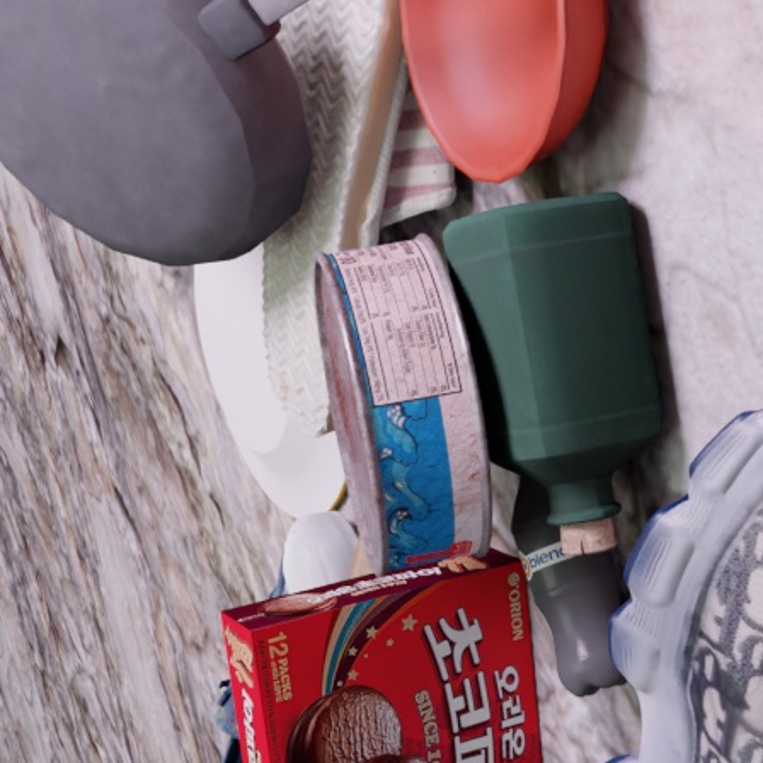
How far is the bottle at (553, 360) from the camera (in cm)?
59.0
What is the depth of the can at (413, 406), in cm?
62.0
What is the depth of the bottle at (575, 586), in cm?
64.3
